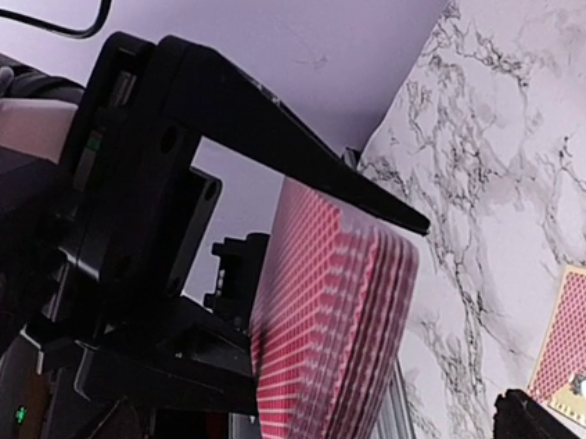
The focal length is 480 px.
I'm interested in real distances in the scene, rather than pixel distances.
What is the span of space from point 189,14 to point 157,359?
44.1 cm

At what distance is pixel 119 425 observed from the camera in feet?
0.280

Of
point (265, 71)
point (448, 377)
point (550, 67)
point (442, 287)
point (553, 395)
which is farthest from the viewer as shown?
point (265, 71)

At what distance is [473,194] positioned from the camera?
34.1cm

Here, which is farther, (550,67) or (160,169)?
(550,67)

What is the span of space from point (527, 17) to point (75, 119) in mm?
328

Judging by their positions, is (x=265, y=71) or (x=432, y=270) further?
(x=265, y=71)

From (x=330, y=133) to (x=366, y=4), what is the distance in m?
0.176

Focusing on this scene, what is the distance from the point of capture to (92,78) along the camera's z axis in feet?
0.400

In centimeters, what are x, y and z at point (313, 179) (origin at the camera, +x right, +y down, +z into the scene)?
(0.5, -1.0, 12.3)

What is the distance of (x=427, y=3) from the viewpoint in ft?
1.588

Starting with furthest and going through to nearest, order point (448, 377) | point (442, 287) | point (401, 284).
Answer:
point (442, 287)
point (448, 377)
point (401, 284)

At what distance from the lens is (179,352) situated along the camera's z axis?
152 mm

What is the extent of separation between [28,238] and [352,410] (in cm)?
6.7

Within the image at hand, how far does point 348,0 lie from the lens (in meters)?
0.481

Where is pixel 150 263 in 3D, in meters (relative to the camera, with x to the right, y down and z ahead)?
(-0.050, 0.016, 0.164)

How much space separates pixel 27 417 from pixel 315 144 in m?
4.982

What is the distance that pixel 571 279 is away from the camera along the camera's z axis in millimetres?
212

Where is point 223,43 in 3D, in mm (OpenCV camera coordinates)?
(-79, -196, 507)

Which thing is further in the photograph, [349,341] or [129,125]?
[129,125]

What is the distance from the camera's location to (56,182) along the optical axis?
0.287 feet

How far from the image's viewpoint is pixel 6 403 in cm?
383.1

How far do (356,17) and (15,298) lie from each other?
1.624 ft
